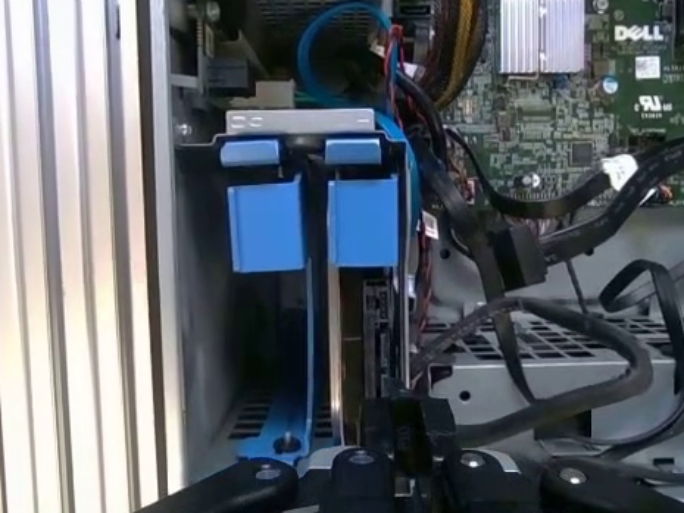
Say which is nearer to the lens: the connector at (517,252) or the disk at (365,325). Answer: The connector
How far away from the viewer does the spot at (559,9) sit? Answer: 29.1 cm
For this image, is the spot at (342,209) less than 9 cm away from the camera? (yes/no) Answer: No
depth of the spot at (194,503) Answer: 9.8 cm
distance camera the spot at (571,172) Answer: 30.5 cm
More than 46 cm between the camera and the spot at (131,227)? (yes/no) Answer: No
